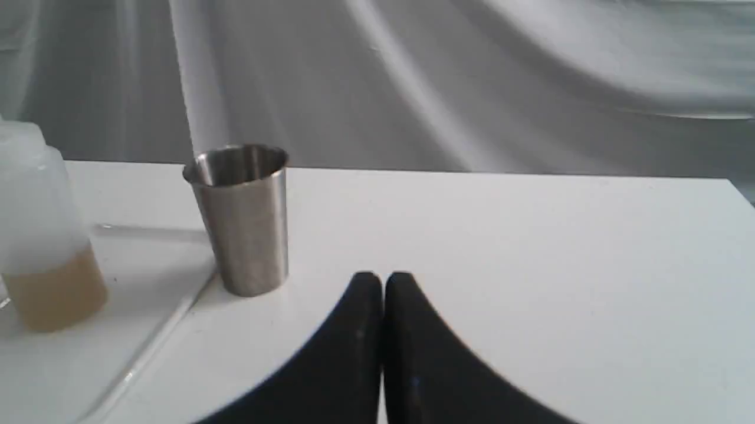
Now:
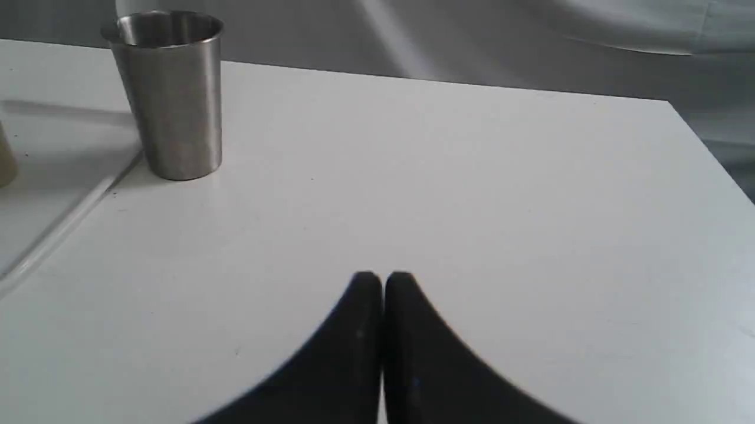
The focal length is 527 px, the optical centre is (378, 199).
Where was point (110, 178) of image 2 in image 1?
[188, 298]
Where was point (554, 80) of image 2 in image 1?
[609, 151]
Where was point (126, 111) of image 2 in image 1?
[202, 230]
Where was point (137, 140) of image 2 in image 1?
[212, 258]
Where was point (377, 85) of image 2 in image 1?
[431, 182]
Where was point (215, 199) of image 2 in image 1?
[284, 316]
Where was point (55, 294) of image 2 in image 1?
out of view
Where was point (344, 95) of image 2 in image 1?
[399, 195]
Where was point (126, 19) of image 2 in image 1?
[203, 156]
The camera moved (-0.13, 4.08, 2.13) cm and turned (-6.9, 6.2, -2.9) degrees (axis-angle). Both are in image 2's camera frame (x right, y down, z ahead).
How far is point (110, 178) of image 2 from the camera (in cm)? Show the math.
Same point in image 1: (188, 298)
Lens distortion: small
Without the rotation = (188, 298) rotated by (6.9, -6.2, 2.9) degrees = (121, 225)
Shift in y = 225 - 178 = 47 px
Pixels from centre = 225 - 199 = 26 px
Depth = (focal length × move down - pixels from centre × move ahead) / shift = (527 × 4.08 - 26 × 2.13) / 47 = (2150.16 - 55.38) / 47 = 2094.78 / 47 = 44.6 cm
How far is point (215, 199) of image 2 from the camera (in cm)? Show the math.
Same point in image 1: (284, 316)
Lens distortion: small
Without the rotation = (284, 316) rotated by (6.9, -6.2, 2.9) degrees = (222, 247)
Shift in y = 247 - 199 = 48 px
Pixels from centre = 247 - 199 = 48 px
Depth = (focal length × move down - pixels from centre × move ahead) / shift = (527 × 4.08 - 48 × 2.13) / 48 = (2150.16 - 102.24) / 48 = 2047.92 / 48 = 42.7 cm
